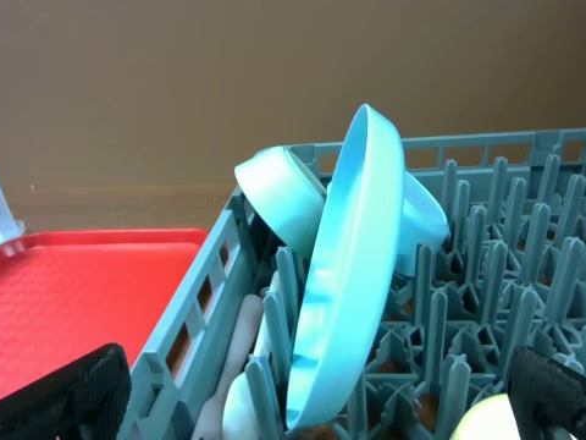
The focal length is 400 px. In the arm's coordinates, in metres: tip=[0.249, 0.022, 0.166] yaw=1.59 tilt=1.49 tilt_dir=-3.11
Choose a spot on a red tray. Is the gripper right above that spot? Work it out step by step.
Red tray: at (66, 292)
Spot straight below the gripper: below the image
Offset right in the image ≈ -0.288 m
Offset up in the image ≈ 0.263 m
Image right, in the arm's axes = (cos(yaw), sin(yaw)) = (cos(1.59), sin(1.59)) = (-0.019, 1.000)
Image up, in the arm's axes = (-sin(yaw), cos(yaw)) = (-1.000, -0.019)
Move = offset right * image right + offset up * image up = -0.288 * (-0.019, 1.000) + 0.263 * (-1.000, -0.019) = (-0.258, -0.293) m
New position = tip + move = (0.249, 0.022) + (-0.258, -0.293) = (-0.009, -0.271) m
Distance to move = sqrt((-0.258)^2 + (-0.293)^2) = 0.390 m
Lined up (within 0.02 m)? 0.390 >= 0.02, so no
